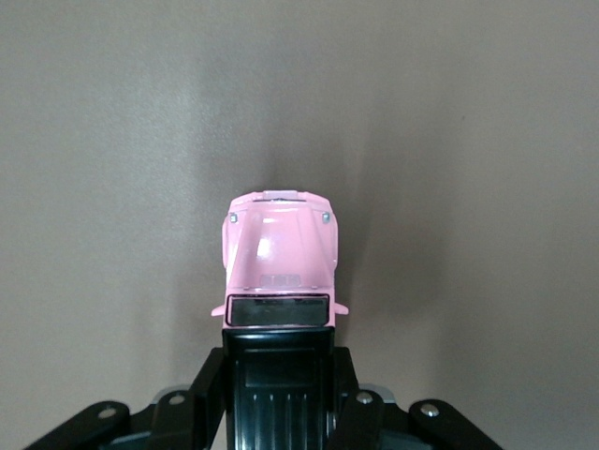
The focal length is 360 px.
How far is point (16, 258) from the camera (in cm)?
17.1
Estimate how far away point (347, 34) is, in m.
0.18
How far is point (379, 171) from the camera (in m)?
0.19
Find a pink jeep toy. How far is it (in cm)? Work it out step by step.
Location: (279, 233)
Edge pixels: (279, 190), (279, 327)
Apparent size = 327 - 190 = 137 px
True size ≈ 5.7 cm
Distance from the camera = focal length × true size / apparent size = 360 × 5.7 / 137 = 15.0 cm
